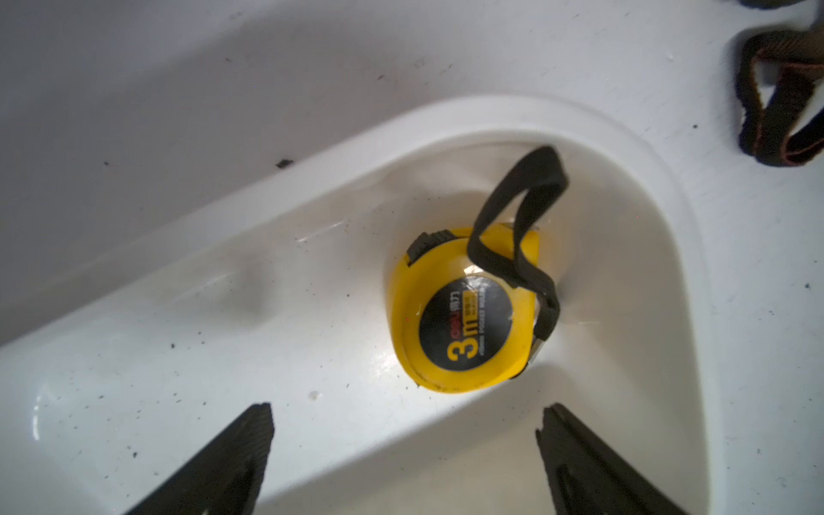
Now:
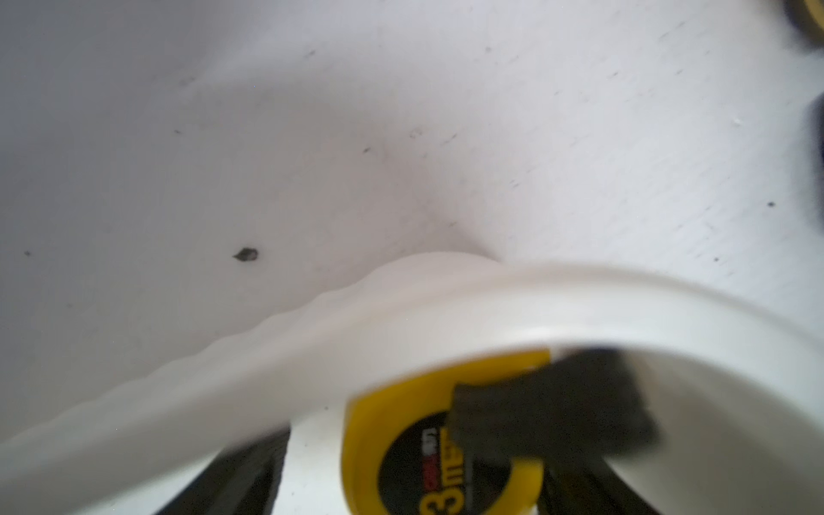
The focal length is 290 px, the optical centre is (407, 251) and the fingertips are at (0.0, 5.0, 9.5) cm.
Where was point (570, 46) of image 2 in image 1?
out of view
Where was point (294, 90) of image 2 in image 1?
[322, 26]
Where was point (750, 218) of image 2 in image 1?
[680, 137]
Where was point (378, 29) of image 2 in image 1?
out of view
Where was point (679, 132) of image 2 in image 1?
[625, 65]
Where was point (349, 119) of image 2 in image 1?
[366, 50]
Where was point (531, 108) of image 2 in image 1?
[510, 44]
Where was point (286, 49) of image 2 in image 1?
out of view
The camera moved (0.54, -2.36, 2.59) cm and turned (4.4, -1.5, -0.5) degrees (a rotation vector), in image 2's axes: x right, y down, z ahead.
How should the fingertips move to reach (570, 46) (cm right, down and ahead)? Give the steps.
Match in image 1: out of view, so can't triangulate
Estimated depth ≈ 8.0 cm
Right of the camera ≈ 4.5 cm
Down from the camera ≈ -5.3 cm
Offset = (right, down, depth) - fingertips = (4.5, -5.3, 8.0) - (0.0, 5.0, 9.5) = (4.5, -10.3, -1.5) cm
Would the fingertips close on that exact spot? no
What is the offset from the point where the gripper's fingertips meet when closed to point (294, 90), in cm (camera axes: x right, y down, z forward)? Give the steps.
Match in image 1: (322, 26)
Lens distortion: small
With the camera's turn undone = (322, 26) rotated by (-4.4, 1.5, 0.5) degrees = (336, 60)
Disparity in x = 336 - 294 = 42 px
Pixels from centre = 336 - 407 = -71 px
Depth = (focal length · move right - pixels from centre · move ahead) / disparity = (290 · 0.54 - (-71) · 2.59) / 42 = (156.6 - (-183.89)) / 42 = 340.49 / 42 = 8.1 cm
Right of the camera ≈ -3.2 cm
Down from the camera ≈ -4.2 cm
Offset = (right, down, depth) - fingertips = (-3.2, -4.2, 8.1) - (0.0, 5.0, 9.5) = (-3.2, -9.2, -1.4) cm
Would the fingertips close on that exact spot? no
